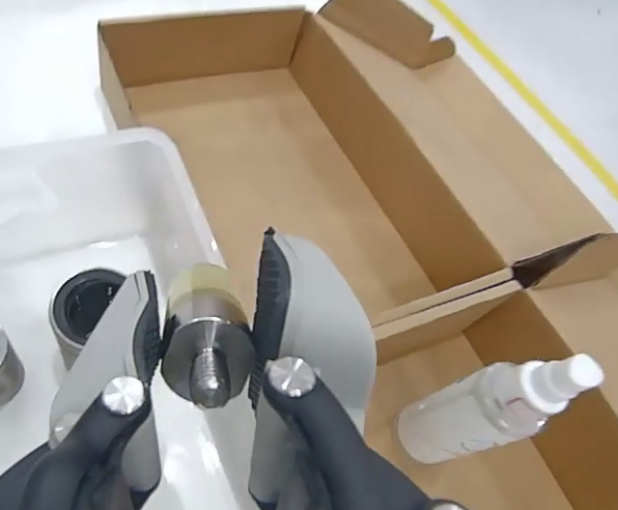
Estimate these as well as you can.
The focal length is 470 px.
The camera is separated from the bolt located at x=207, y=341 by 10.9 centimeters.
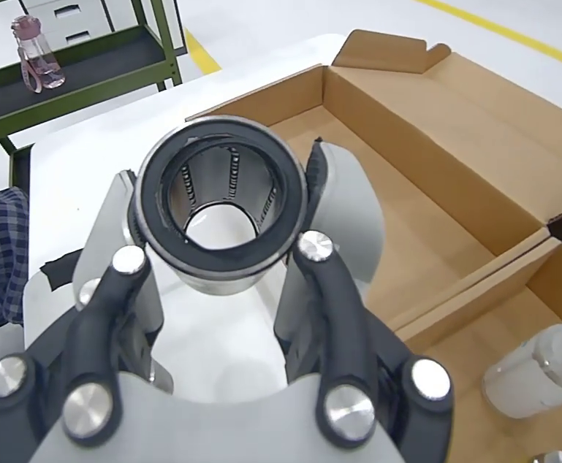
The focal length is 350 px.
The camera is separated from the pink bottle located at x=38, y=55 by 86.9 centimeters.
